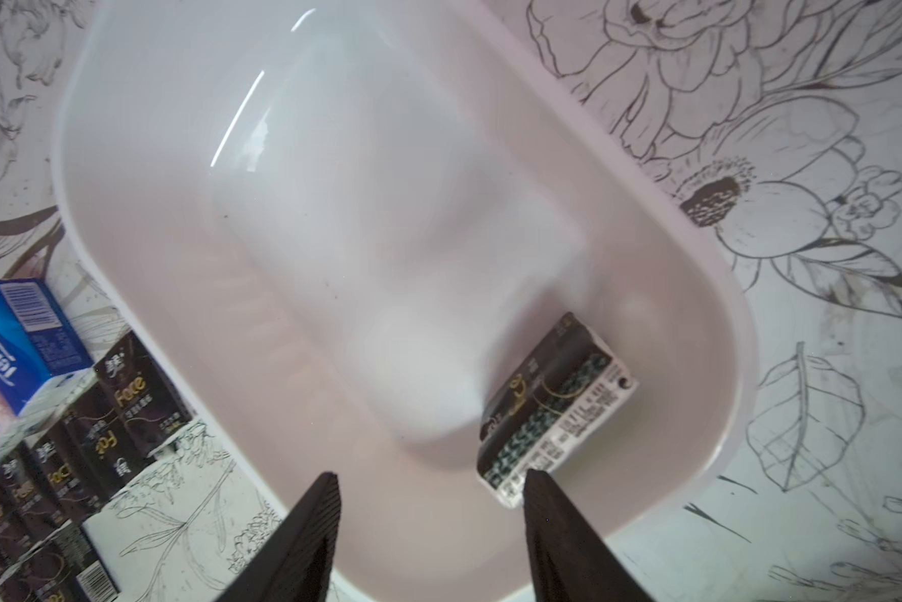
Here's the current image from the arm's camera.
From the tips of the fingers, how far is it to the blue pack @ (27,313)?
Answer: approximately 12.1in
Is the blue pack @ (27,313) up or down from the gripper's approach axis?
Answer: down
